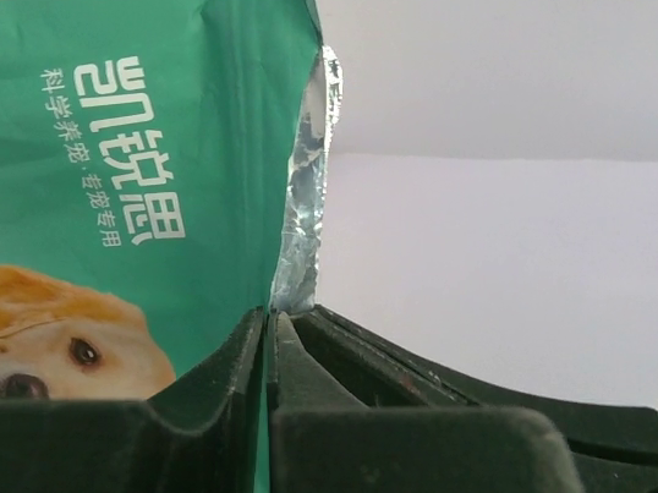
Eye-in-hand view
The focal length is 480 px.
Q: Determine how far the end effector tips are from the pet food bag near (110,142). Measure in centimetres. Roughly is fine. Write numbers in words.
A: Seven centimetres
